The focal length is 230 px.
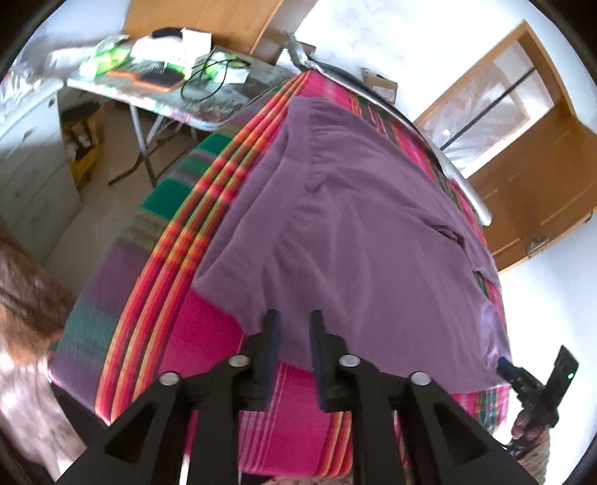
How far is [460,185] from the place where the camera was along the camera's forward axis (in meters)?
0.62

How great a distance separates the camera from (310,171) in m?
0.20

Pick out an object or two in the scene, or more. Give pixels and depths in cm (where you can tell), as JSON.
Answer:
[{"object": "wooden door", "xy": [541, 187]}, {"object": "folding table", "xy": [160, 103], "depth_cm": 33.1}]

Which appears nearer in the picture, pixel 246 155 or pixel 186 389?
pixel 186 389

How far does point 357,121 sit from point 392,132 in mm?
264

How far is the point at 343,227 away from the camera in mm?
197

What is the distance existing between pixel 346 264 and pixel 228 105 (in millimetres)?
471

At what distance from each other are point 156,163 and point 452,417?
1177 millimetres

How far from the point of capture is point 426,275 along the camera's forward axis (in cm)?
23.6

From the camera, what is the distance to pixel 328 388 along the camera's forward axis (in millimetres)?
69

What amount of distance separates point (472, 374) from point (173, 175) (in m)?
0.42

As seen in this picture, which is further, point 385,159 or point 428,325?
point 385,159

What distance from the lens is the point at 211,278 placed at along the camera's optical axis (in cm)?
12.3

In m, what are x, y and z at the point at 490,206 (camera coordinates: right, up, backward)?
(1.435, 0.373, -1.237)

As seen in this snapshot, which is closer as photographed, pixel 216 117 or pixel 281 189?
pixel 281 189

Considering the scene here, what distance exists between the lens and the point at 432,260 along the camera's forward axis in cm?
25.5

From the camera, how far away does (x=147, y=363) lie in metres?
0.10

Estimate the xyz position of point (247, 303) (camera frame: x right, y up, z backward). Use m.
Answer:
(-0.029, -0.027, -0.130)
